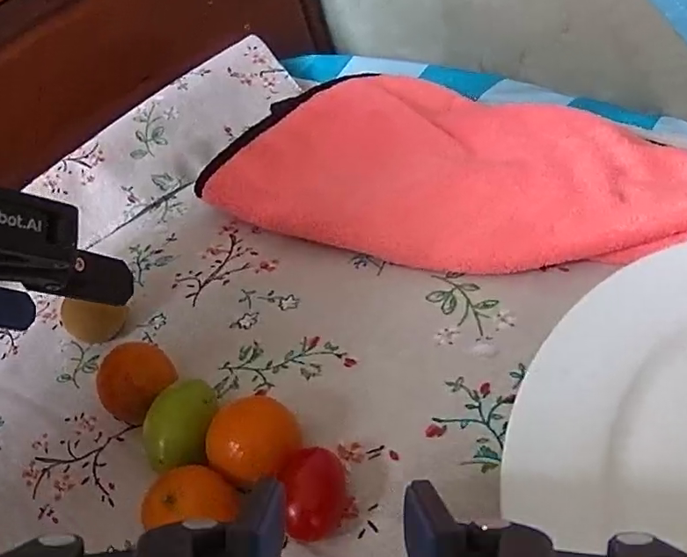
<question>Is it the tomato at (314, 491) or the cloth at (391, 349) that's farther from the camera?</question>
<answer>The cloth is further.</answer>
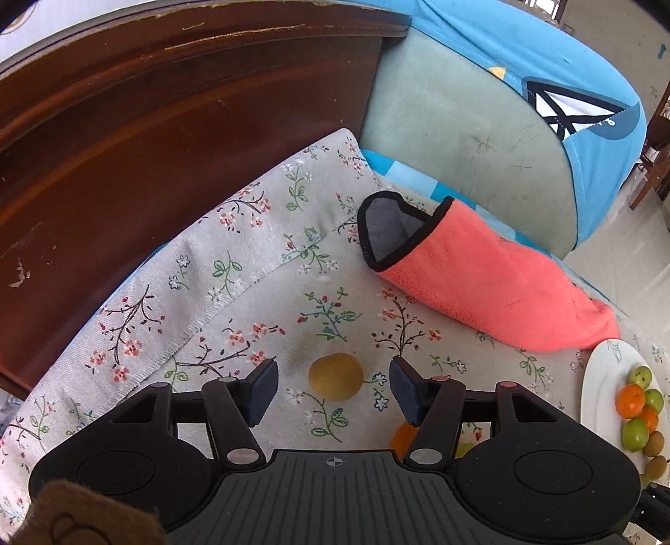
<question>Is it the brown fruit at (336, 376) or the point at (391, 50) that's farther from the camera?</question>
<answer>The point at (391, 50) is further.</answer>
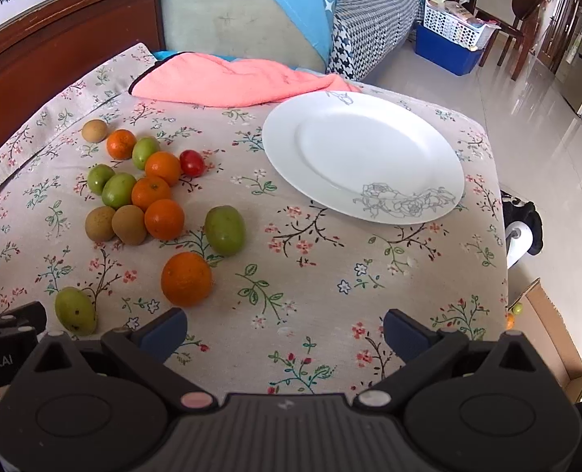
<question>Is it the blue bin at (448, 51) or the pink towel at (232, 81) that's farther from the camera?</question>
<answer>The blue bin is further.</answer>
